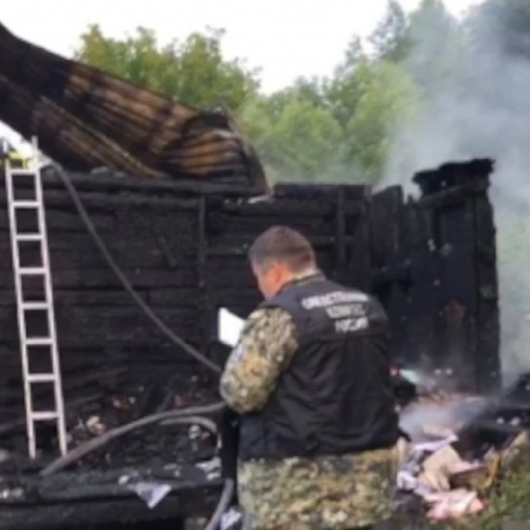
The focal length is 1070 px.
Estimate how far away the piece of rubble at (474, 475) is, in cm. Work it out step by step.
Edge pixels: (450, 484), (499, 462)
Actual span ~ 39.0 cm
Span in the image = sqrt((499 - 450)**2 + (484 - 462)**2) = 54 px
Distance from the camera = focal length * actual span / span in the image = 1070 * 39.0 / 54 = 772.8 cm
